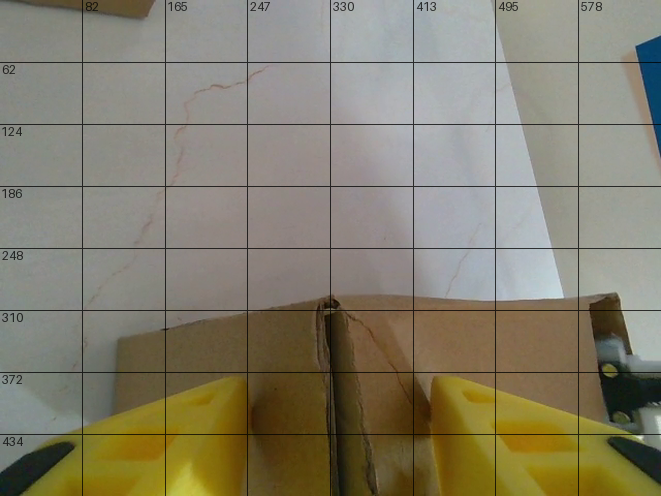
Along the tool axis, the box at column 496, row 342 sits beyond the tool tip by 24 mm.
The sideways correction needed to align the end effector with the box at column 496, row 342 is 46 mm right.
